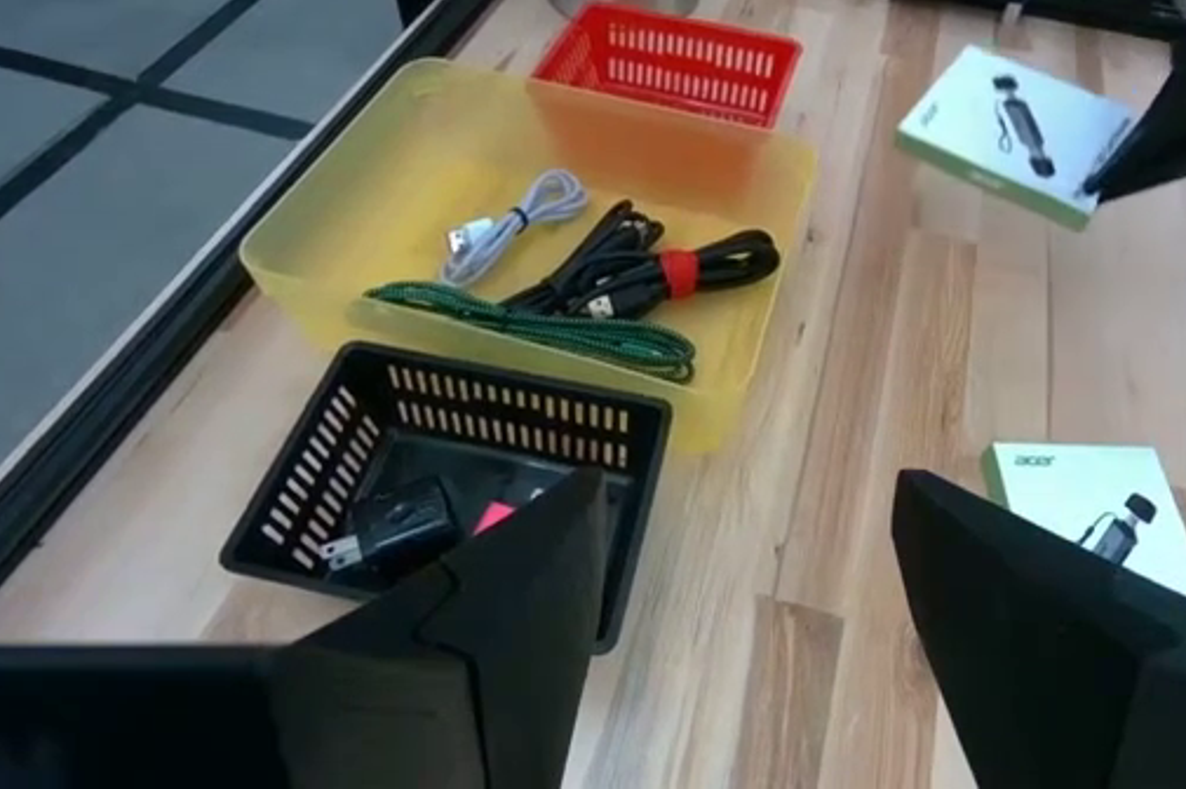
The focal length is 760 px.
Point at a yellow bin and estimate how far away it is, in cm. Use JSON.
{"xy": [459, 132], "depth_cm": 48.3}
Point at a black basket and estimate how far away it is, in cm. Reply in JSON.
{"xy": [454, 409], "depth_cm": 35.6}
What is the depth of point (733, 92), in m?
0.527
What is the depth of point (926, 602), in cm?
9.4
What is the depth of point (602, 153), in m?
0.471
